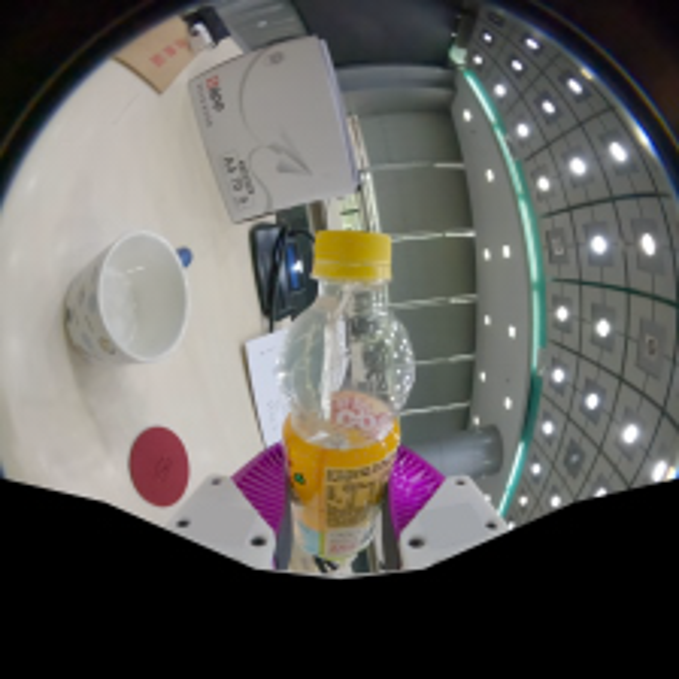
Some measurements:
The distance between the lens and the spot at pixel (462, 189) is 4.2 m.
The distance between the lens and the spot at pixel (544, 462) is 2.4 m.
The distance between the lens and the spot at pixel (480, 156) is 3.2 m.
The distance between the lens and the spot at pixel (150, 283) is 0.2 m.
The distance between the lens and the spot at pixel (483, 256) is 4.3 m.
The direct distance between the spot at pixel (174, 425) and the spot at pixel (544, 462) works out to 4.0 m.
